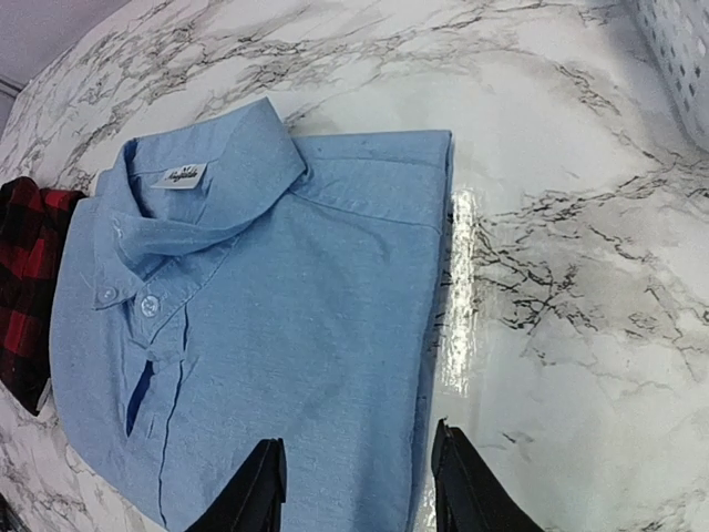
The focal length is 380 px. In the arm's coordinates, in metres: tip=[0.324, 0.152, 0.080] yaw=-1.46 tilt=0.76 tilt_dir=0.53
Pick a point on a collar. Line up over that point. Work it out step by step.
Collar: pixel (252, 157)
Where the gripper would land: (396, 422)
Gap right in the picture: about -0.060 m
Gap up in the picture: about 0.117 m
Picture right, in the arm's axes = (cos(yaw), sin(yaw)) = (cos(-1.46), sin(-1.46)) = (0.111, -0.994)
Picture up, in the arm's axes = (-sin(yaw), cos(yaw)) = (0.994, 0.111)
Move = gap right * picture right + gap up * picture up = -0.060 * (0.111, -0.994) + 0.117 * (0.994, 0.111) = (0.110, 0.073) m
New position = tip + move = (0.324, 0.152) + (0.110, 0.073) = (0.434, 0.225) m
Length of the move = sqrt(0.110^2 + 0.073^2) = 0.132 m
Lined up before the move (within 0.02 m)? 0.132 >= 0.02, so no
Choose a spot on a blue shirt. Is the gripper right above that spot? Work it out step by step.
Blue shirt: pixel (245, 307)
Where the gripper would land: (396, 422)
Gap right in the picture: about -0.067 m
Gap up in the picture: about 0.049 m
Picture right, in the arm's axes = (cos(yaw), sin(yaw)) = (cos(-1.46), sin(-1.46)) = (0.111, -0.994)
Picture up, in the arm's axes = (-sin(yaw), cos(yaw)) = (0.994, 0.111)
Move = gap right * picture right + gap up * picture up = -0.067 * (0.111, -0.994) + 0.049 * (0.994, 0.111) = (0.041, 0.072) m
New position = tip + move = (0.324, 0.152) + (0.041, 0.072) = (0.365, 0.224) m
Length of the move = sqrt(0.041^2 + 0.072^2) = 0.083 m
Lined up (within 0.02 m)? 0.083 >= 0.02, so no
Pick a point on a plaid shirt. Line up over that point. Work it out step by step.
Plaid shirt: pixel (36, 215)
Where the gripper would land: (396, 422)
Gap right in the picture: about -0.342 m
Gap up in the picture: about 0.144 m
Picture right, in the arm's axes = (cos(yaw), sin(yaw)) = (cos(-1.46), sin(-1.46)) = (0.111, -0.994)
Picture up, in the arm's axes = (-sin(yaw), cos(yaw)) = (0.994, 0.111)
Move = gap right * picture right + gap up * picture up = -0.342 * (0.111, -0.994) + 0.144 * (0.994, 0.111) = (0.105, 0.356) m
New position = tip + move = (0.324, 0.152) + (0.105, 0.356) = (0.429, 0.508) m
Length of the move = sqrt(0.105^2 + 0.356^2) = 0.371 m
Lined up before the move (within 0.02 m)? 0.371 >= 0.02, so no
